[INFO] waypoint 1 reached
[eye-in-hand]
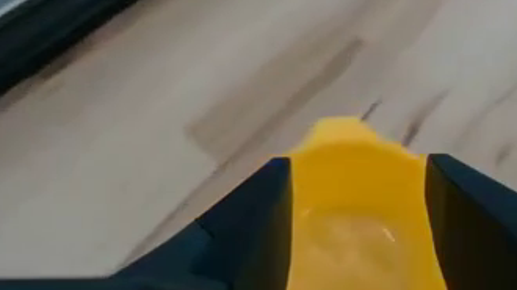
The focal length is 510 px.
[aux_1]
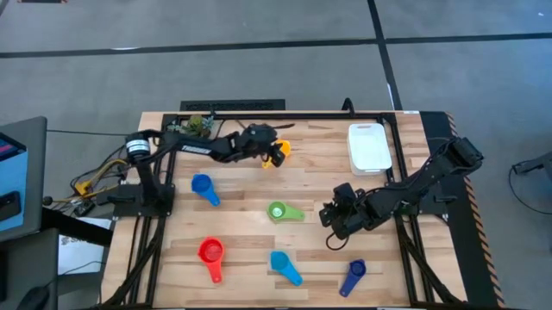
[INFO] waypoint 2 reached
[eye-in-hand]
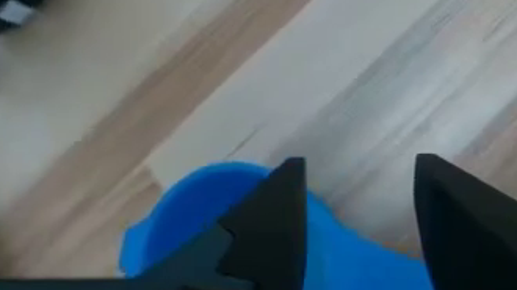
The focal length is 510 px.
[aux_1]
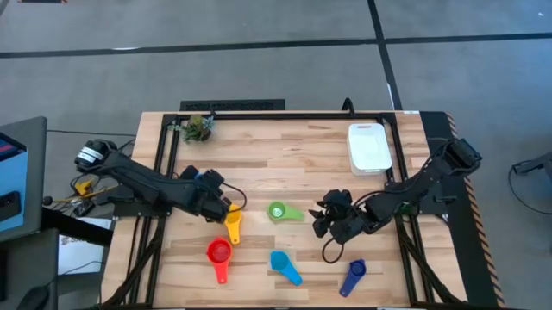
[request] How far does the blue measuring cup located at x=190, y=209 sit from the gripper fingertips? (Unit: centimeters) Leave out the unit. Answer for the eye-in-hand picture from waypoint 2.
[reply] 10
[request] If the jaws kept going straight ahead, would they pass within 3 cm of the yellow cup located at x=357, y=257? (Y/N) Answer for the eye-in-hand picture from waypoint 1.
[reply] N.
